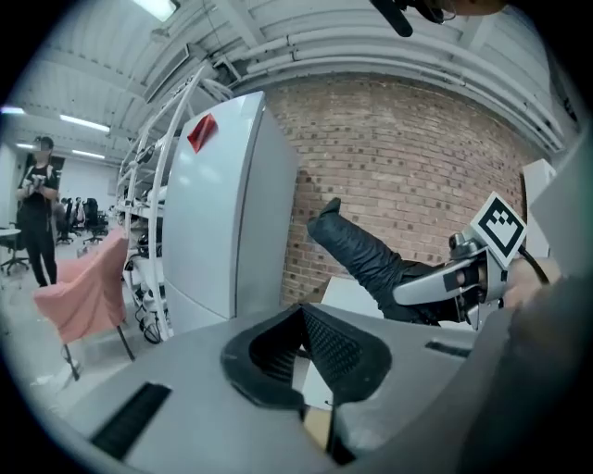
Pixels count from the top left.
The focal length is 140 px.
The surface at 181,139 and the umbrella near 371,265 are 0.93 m apart.
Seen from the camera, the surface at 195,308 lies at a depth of 0.50 m.
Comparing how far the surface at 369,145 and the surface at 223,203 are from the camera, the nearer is the surface at 223,203.
